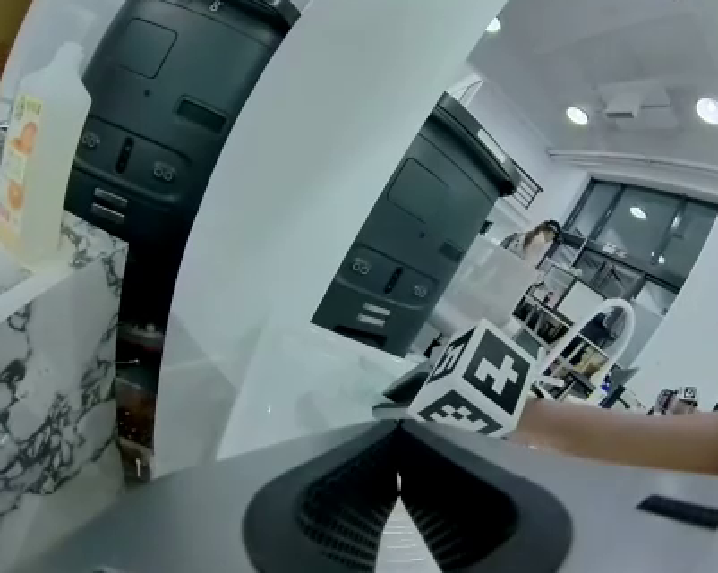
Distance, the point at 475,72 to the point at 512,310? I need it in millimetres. Around 6002 millimetres.
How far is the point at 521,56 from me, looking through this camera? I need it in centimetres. It's about 350.3 centimetres away.
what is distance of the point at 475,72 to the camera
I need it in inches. Approximately 179.7 inches.
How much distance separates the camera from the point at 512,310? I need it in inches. Estimated at 50.9 inches.
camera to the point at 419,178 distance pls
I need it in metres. About 0.658 metres.
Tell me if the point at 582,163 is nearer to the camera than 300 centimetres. no
